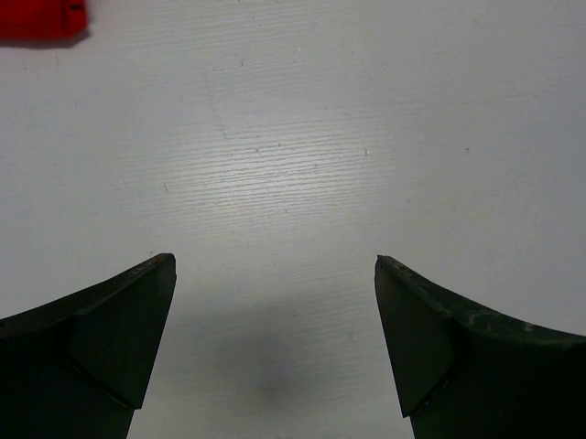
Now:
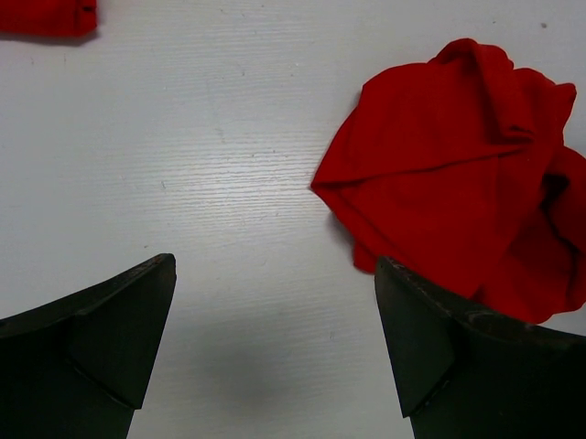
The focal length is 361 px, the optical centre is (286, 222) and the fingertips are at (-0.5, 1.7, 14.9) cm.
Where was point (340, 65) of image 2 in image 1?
[345, 47]
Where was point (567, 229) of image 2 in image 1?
out of view
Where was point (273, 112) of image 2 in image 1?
[276, 102]
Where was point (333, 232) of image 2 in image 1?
[347, 228]
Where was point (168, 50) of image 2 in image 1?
[163, 44]
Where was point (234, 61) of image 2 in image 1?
[233, 51]
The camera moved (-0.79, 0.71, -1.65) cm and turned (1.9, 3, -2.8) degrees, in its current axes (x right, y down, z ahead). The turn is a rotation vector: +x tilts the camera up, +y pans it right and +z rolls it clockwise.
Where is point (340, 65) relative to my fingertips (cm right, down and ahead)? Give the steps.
Match in image 1: (345, 47)
Lens distortion: small
Corrected for the turn = (345, 47) rotated by (-1.9, -3, 2.8) degrees = (333, 65)
Disparity in x = 333 - 340 = -7 px, too small to triangulate
Depth ≈ 32.7 cm
Right of the camera ≈ 4.9 cm
Down from the camera ≈ -14.4 cm
Offset = (right, down, depth) - fingertips = (4.9, -14.4, 32.7) - (-0.5, 1.7, 14.9) = (5.4, -16.1, 17.8) cm
Would the fingertips close on that exact spot? no
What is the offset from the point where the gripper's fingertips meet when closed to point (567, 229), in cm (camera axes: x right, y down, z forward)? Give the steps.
Match in image 1: out of view, so can't triangulate
Depth ≈ 26.8 cm
Right of the camera ≈ 21.2 cm
Down from the camera ≈ 0.5 cm
Offset = (right, down, depth) - fingertips = (21.2, 0.5, 26.8) - (-0.5, 1.7, 14.9) = (21.7, -1.2, 11.9) cm
Would the fingertips close on that exact spot? no
